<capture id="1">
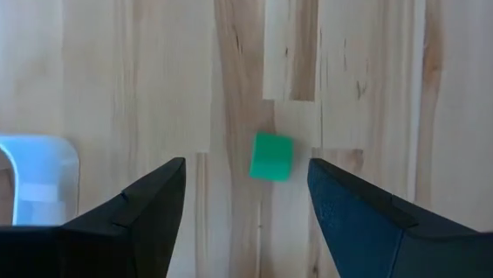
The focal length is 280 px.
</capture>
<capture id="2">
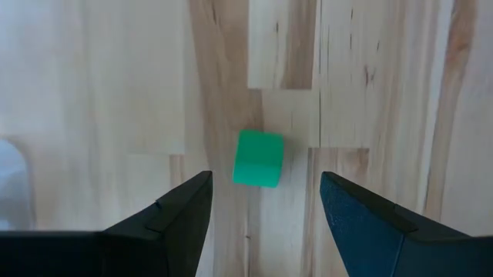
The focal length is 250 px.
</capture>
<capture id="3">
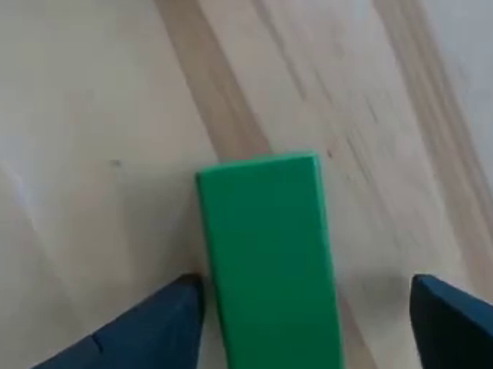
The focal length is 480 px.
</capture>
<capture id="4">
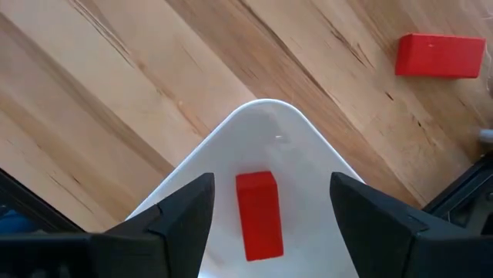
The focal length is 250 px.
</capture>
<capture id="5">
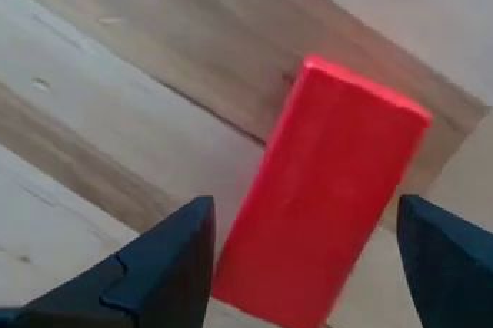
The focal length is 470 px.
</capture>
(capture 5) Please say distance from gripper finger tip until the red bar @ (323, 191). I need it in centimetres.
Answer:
Looks like 1.0cm.
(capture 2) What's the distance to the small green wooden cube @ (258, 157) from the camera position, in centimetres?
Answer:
16.5cm from the camera.
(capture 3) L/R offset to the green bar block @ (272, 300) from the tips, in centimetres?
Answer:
0.9cm to the left.
